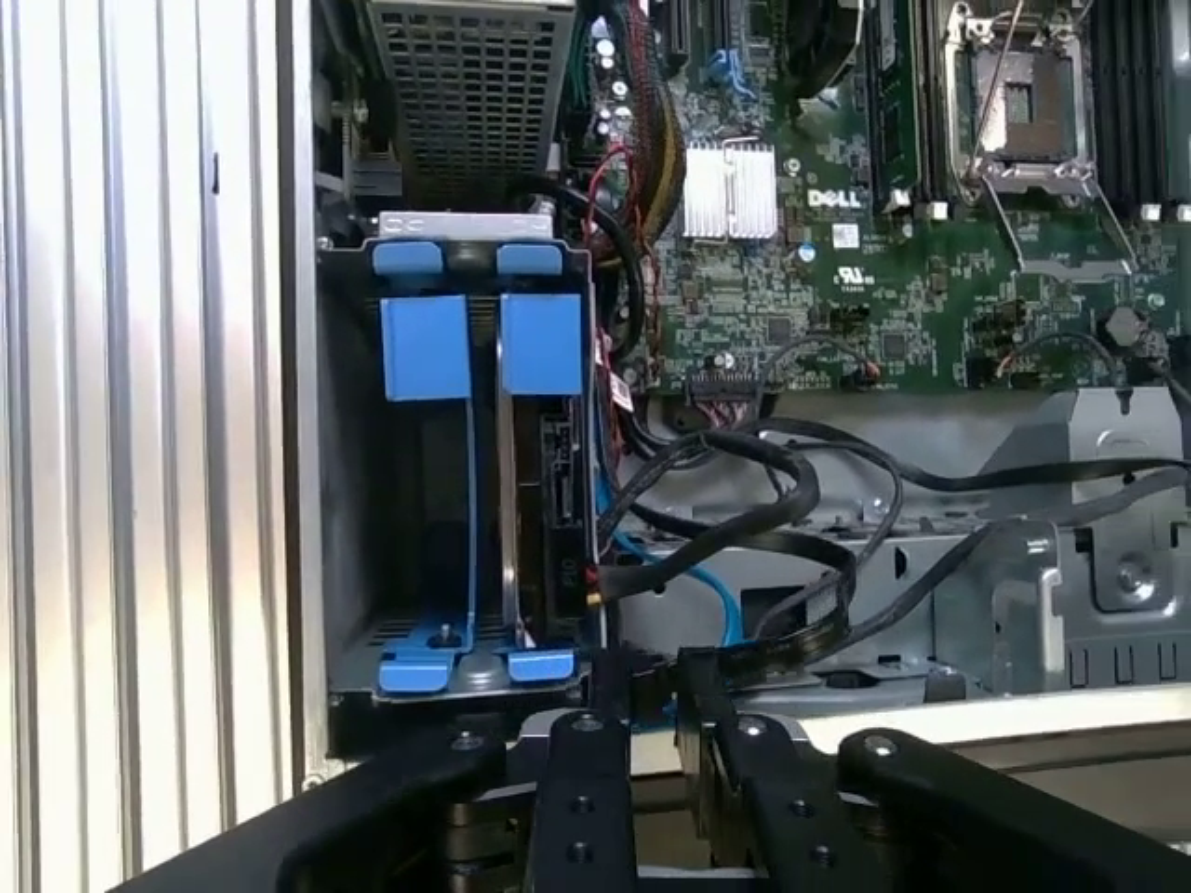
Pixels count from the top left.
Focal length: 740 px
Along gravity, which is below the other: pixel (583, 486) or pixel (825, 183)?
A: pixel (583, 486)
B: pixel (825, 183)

B

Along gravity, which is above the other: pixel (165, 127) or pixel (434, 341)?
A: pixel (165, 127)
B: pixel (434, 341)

B

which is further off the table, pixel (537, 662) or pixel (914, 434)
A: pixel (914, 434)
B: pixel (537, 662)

B

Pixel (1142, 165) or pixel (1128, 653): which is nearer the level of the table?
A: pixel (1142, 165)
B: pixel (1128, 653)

A

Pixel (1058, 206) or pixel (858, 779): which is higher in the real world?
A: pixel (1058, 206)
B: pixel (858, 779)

B

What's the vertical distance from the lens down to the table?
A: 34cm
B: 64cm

A

